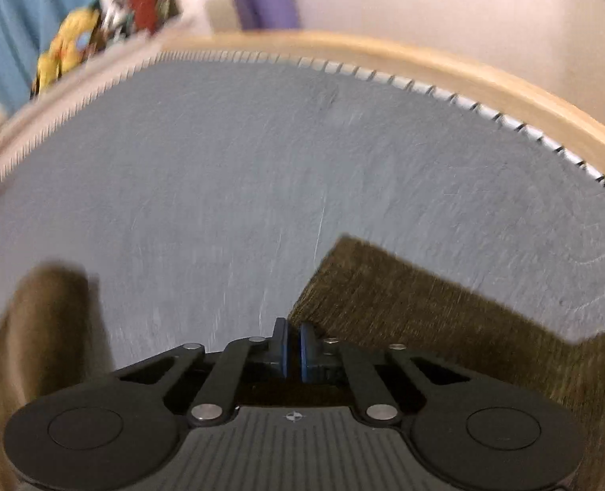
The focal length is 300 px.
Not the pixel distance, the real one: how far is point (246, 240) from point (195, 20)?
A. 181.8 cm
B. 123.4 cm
B
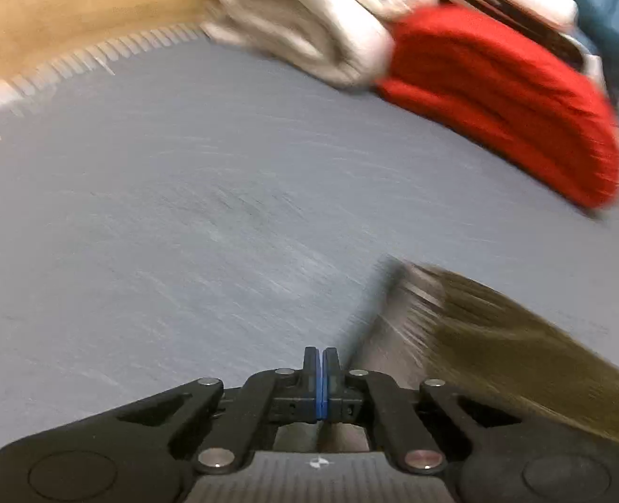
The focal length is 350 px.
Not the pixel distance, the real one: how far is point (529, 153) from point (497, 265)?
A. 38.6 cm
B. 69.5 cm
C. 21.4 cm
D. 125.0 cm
A
